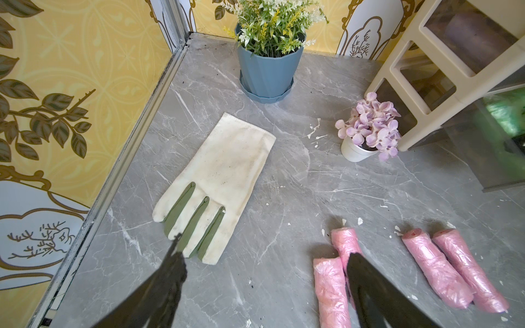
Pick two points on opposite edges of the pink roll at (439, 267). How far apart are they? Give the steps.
Physical span ≈ 3.9 cm
Opposite edges: (426, 278), (447, 261)
Span in the image = sqrt((447 - 426)^2 + (278 - 261)^2) = 27 px
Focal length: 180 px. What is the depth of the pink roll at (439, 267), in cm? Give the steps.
Depth = focal length * physical span / span in the image = 180 * 3.9 / 27 = 26.0 cm
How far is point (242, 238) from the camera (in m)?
0.309
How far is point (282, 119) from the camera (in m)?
0.419
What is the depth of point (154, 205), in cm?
32.5
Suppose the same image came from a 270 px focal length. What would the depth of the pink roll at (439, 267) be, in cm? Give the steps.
Depth = focal length * physical span / span in the image = 270 * 3.9 / 27 = 39.0 cm
